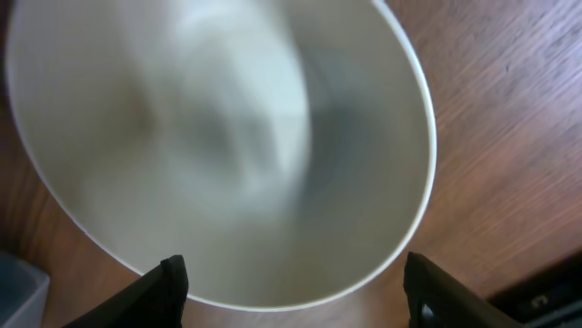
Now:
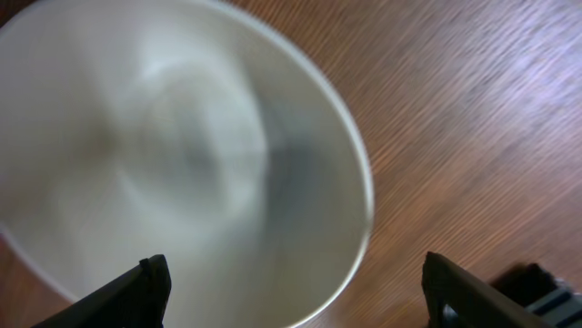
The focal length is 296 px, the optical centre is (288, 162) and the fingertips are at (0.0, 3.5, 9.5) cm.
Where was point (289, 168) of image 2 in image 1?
[331, 132]
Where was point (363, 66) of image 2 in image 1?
[424, 13]
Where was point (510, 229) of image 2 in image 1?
[581, 209]
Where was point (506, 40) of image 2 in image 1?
out of view
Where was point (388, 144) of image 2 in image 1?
[445, 107]
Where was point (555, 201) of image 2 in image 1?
out of view
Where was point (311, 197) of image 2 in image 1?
[354, 164]
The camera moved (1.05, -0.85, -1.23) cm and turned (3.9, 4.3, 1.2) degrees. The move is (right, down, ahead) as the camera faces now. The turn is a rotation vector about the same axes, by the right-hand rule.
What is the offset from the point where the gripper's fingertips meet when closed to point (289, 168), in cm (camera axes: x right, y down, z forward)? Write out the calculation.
In image 1: (331, 132)
Lens distortion: small
With the camera's turn undone = (331, 132) rotated by (-3.9, -4.3, -1.2) degrees = (308, 152)
Parallax in x = 308 - 289 = 19 px
Pixels from centre = 308 - 288 = 20 px
Depth = (focal length * move right - pixels from centre * move ahead) / parallax = (296 * 1.05 - 20 * (-1.23)) / 19 = (310.8 - (-24.6)) / 19 = 335.4 / 19 = 17.7 cm
Right of the camera = (x - centre x) * depth / focal length = (289 - 288) * 17.7 / 296 = 0.1 cm
Down from the camera = (y - centre y) * depth / focal length = (168 - 162) * 17.7 / 296 = 0.4 cm
Offset = (right, down, depth) - fingertips = (0.1, 0.4, 17.7) - (0.0, 3.5, 9.5) = (0.1, -3.1, 8.2) cm
Between the fingers? no
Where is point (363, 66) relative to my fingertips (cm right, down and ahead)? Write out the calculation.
In image 1: (424, 13)
Lens distortion: small
With the camera's turn undone = (424, 13) rotated by (-3.9, -4.3, -1.2) degrees = (392, 39)
Parallax in x = 392 - 363 = 29 px
Pixels from centre = 392 - 288 = 104 px
Depth = (focal length * move right - pixels from centre * move ahead) / parallax = (296 * 1.05 - 104 * (-1.23)) / 29 = (310.8 - (-127.92)) / 29 = 438.72 / 29 = 15.1 cm
Right of the camera = (x - centre x) * depth / focal length = (363 - 288) * 15.1 / 296 = 3.8 cm
Down from the camera = (y - centre y) * depth / focal length = (66 - 162) * 15.1 / 296 = -4.9 cm
Offset = (right, down, depth) - fingertips = (3.8, -4.9, 15.1) - (0.0, 3.5, 9.5) = (3.8, -8.4, 5.6) cm
Between the fingers? no
